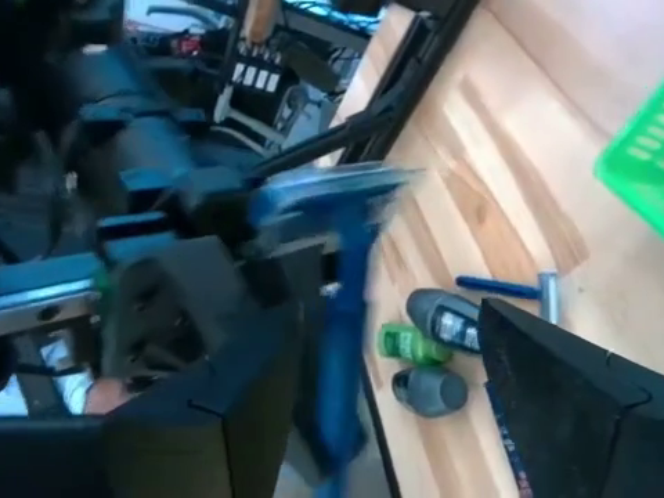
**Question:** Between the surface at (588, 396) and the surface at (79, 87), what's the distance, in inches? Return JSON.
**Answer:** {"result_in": 8}

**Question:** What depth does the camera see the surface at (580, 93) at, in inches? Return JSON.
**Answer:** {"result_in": 13}

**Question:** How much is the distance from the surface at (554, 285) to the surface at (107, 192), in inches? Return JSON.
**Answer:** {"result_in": 11}

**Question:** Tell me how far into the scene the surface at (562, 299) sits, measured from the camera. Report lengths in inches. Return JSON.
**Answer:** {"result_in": 13}

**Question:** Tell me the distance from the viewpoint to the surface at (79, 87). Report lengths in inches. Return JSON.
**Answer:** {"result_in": 7}

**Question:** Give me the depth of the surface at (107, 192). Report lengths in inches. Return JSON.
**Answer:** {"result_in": 6}

